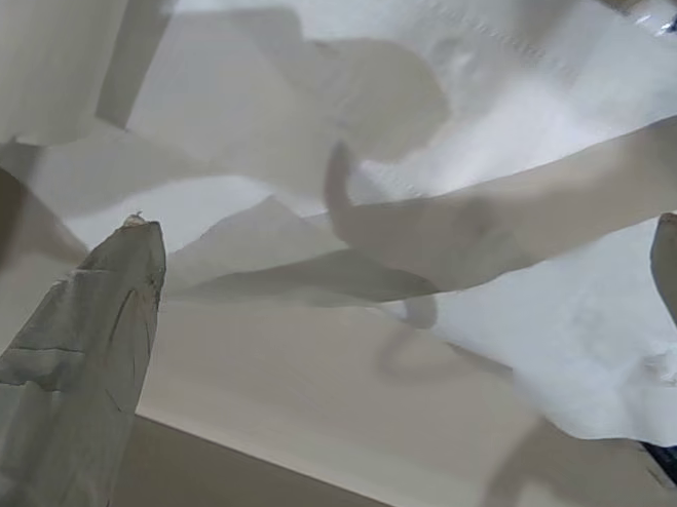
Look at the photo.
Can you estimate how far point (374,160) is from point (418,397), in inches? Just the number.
4.5
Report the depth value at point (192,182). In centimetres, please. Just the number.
24.0
